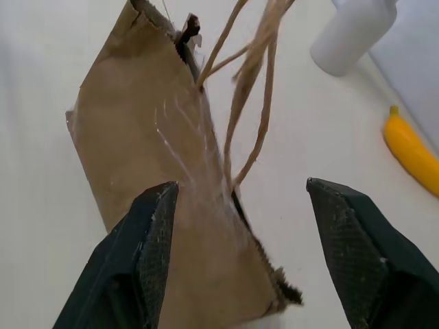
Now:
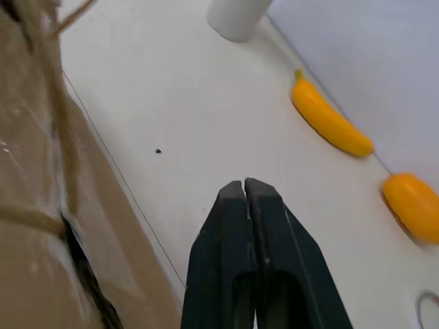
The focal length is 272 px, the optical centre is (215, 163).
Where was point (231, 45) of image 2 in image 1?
[330, 79]
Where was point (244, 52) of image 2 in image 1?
[342, 86]
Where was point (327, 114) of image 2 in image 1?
[420, 155]
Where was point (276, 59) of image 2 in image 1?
[372, 95]
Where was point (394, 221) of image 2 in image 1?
out of view
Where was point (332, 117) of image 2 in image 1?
[425, 158]
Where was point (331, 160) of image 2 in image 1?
[418, 200]
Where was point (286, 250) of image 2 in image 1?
on the gripper
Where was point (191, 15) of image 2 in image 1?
[298, 50]
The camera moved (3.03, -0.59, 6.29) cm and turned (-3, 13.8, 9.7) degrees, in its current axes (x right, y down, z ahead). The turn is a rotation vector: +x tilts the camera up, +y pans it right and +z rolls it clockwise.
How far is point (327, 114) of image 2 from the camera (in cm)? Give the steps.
In image 1: (420, 155)
Lens distortion: small
With the camera's turn undone = (420, 155) rotated by (3, -13.8, -9.7) degrees = (328, 118)
Disparity in y = 118 - 114 = 4 px, too small to triangulate
Estimated depth ≈ 40.3 cm
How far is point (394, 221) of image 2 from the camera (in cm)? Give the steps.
In image 1: out of view, so can't triangulate
Estimated depth ≈ 40.5 cm
